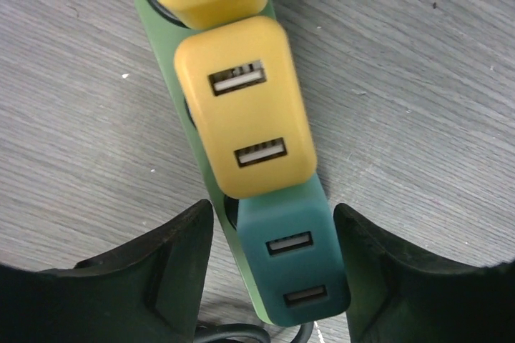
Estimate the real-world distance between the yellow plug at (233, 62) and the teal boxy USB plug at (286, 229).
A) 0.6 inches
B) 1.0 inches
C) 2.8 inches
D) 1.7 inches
D
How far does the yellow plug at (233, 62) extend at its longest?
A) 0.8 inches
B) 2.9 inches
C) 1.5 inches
C
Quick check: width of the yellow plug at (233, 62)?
1.0 inches
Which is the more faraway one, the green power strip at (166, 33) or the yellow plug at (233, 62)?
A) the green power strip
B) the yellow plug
A
